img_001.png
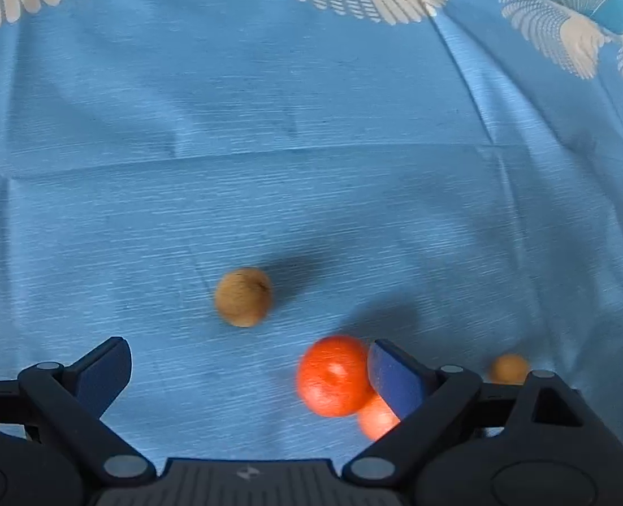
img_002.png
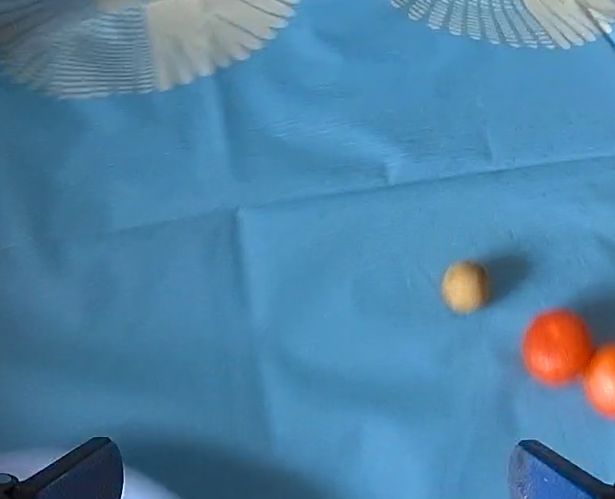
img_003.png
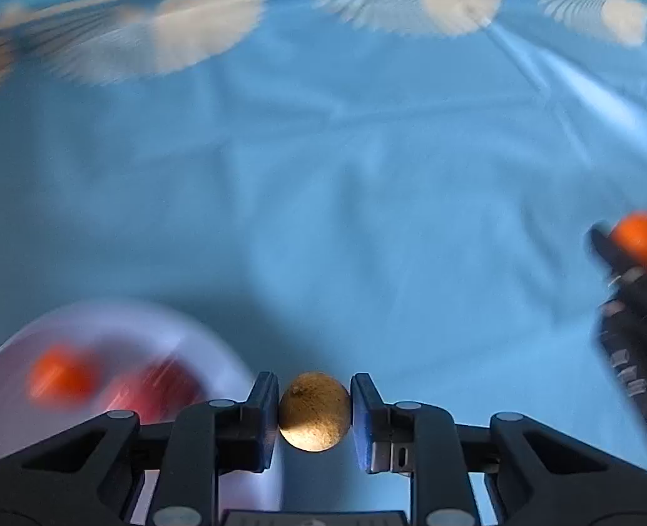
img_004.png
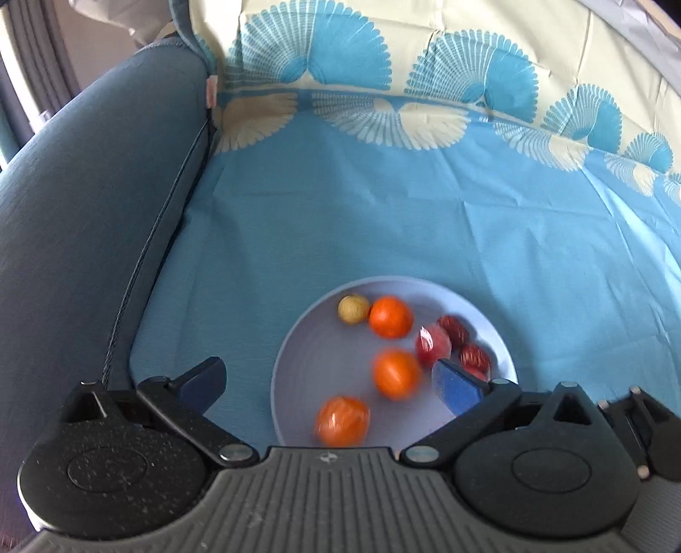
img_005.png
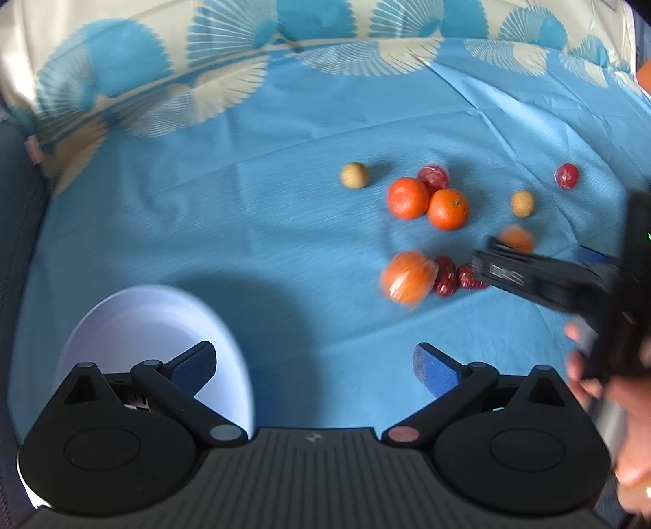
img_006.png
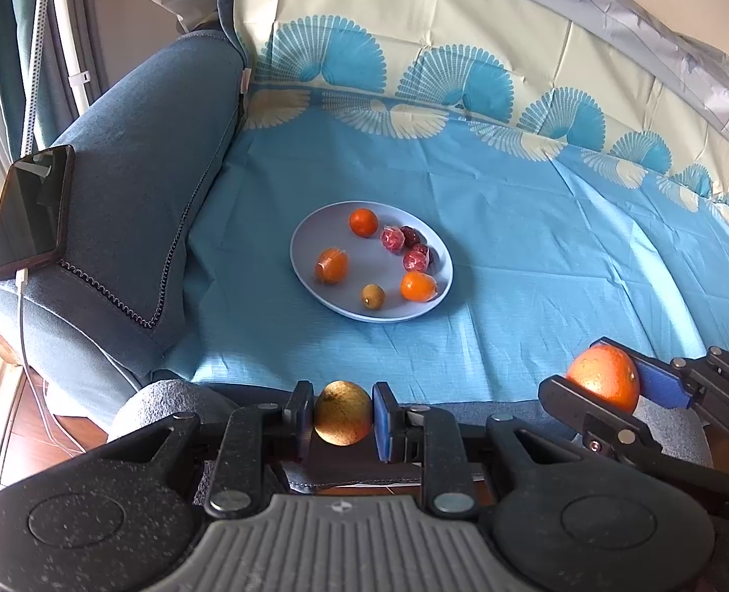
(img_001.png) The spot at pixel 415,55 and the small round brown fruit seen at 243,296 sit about 0.226 metres from each other.
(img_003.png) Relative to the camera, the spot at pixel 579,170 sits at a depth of 0.359 metres.
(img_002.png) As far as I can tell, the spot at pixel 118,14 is 0.420 metres from the camera.
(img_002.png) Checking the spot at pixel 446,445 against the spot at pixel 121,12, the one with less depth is the spot at pixel 446,445.
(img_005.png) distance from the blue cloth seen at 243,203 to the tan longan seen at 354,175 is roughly 0.108 metres
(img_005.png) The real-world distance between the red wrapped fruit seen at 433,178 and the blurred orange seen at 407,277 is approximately 0.103 metres.
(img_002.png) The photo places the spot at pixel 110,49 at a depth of 0.406 metres.
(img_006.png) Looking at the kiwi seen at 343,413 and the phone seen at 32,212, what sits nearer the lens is the kiwi.
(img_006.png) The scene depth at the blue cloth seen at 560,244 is 0.567 metres.
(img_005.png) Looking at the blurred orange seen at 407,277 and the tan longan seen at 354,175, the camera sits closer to the blurred orange.
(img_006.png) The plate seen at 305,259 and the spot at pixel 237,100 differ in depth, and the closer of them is the plate seen at 305,259.
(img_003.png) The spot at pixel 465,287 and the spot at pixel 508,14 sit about 0.394 metres from each other.
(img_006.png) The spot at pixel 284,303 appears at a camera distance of 0.408 metres.
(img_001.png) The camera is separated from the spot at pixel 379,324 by 0.217 metres.
